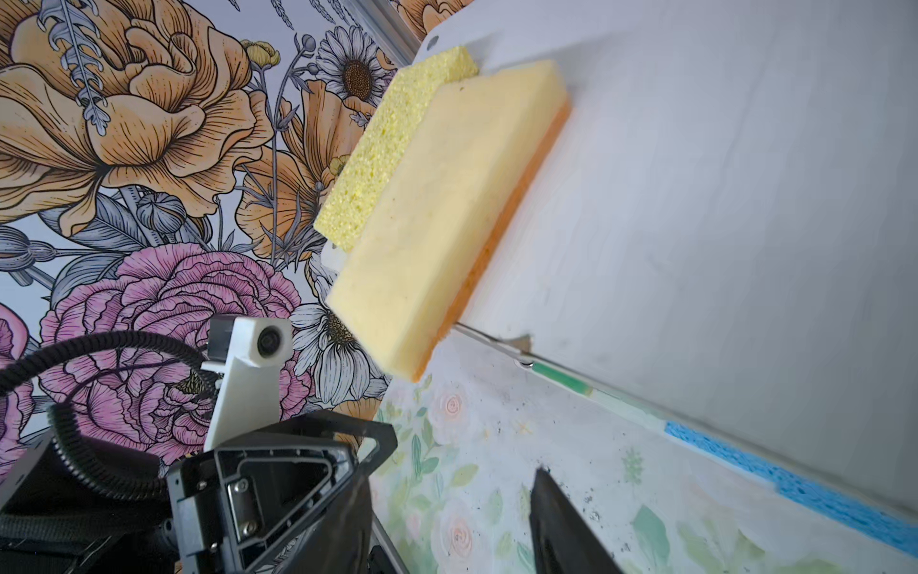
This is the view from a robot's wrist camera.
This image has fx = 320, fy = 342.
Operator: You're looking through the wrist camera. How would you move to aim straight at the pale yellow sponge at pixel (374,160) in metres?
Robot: Left 0.043 meters; up 0.072 meters
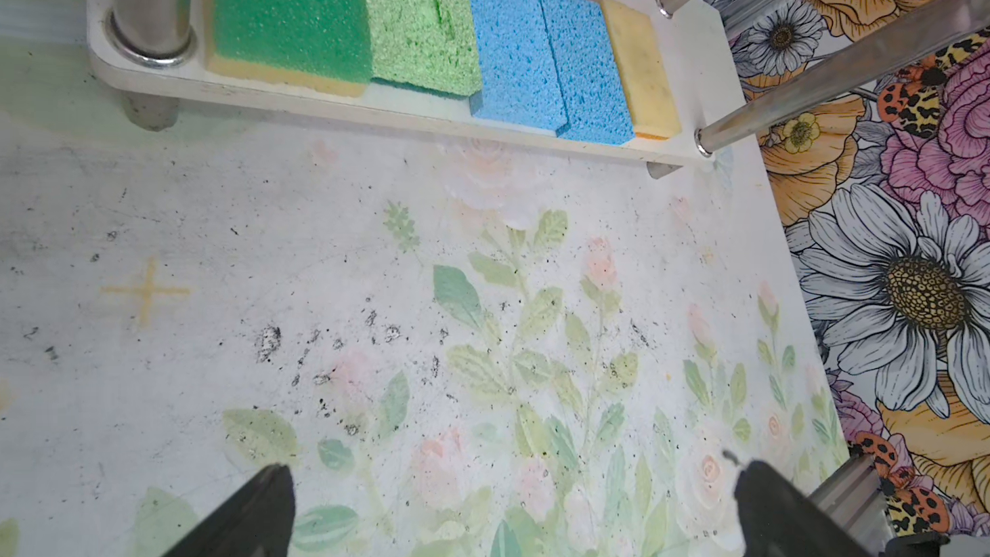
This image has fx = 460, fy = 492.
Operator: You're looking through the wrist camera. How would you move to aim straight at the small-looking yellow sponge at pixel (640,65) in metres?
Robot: Right 0.113 meters; up 0.030 meters
